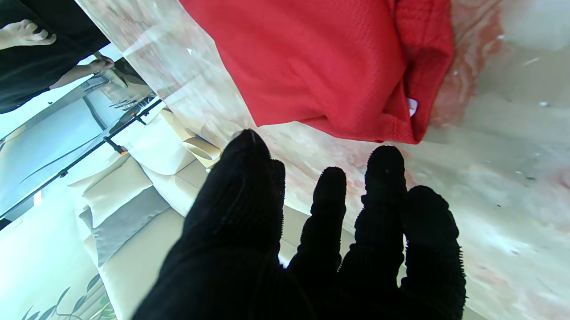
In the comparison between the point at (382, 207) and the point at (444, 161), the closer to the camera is the point at (382, 207).
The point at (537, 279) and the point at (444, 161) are 5in apart.
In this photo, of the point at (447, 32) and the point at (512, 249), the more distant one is the point at (512, 249).
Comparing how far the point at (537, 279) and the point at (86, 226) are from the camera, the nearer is the point at (537, 279).
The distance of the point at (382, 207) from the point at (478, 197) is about 4in.
